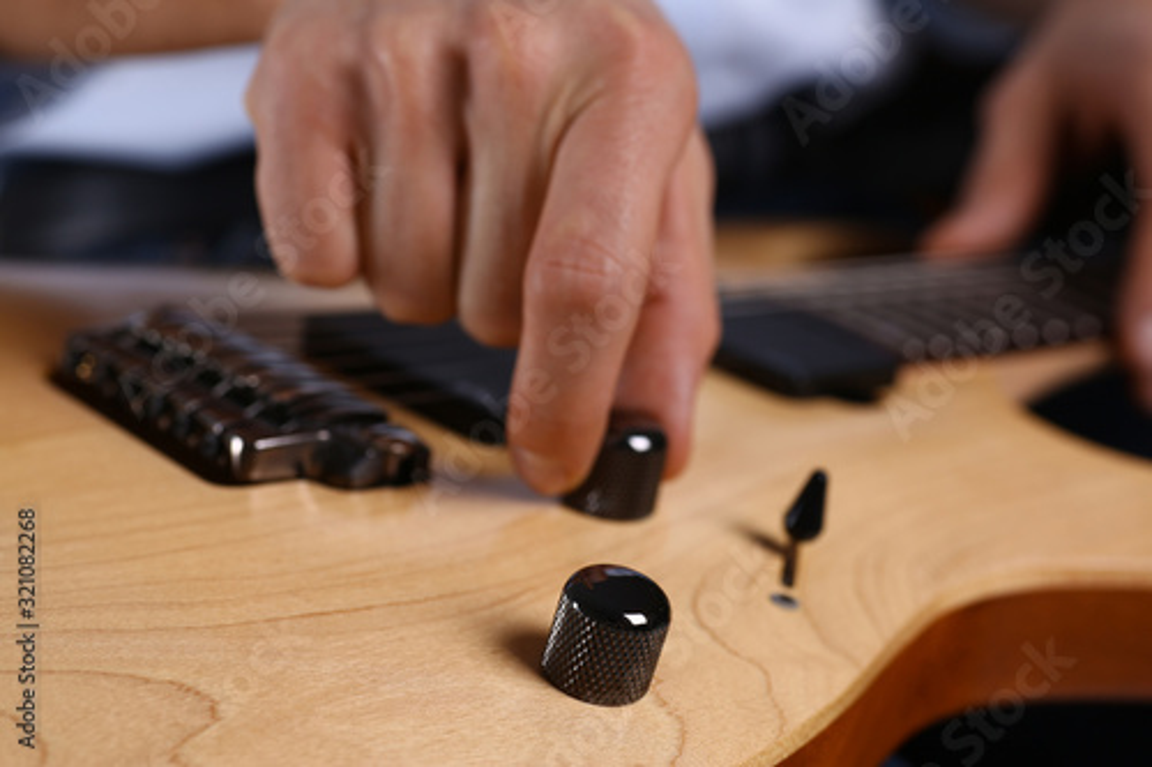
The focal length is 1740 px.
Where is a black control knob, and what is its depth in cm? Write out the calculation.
Pixel: (607, 634)
Opposite edges: (584, 699), (630, 570)
Apparent size = √((630 - 584)² + (699 - 570)²) = 137 px
Actual size ≈ 2.1 cm
Distance = focal length · actual size / apparent size = 1740 · 2.1 / 137 = 26.7 cm
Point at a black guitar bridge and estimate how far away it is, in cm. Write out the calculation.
Pixel: (233, 406)
Opposite edges: (67, 351), (427, 471)
Apparent size = √((427 - 67)² + (471 - 351)²) = 379 px
Actual size ≈ 7.0 cm
Distance = focal length · actual size / apparent size = 1740 · 7.0 / 379 = 32.1 cm
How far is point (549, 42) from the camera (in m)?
0.325
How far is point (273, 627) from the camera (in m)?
0.264
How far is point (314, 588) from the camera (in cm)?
27.7
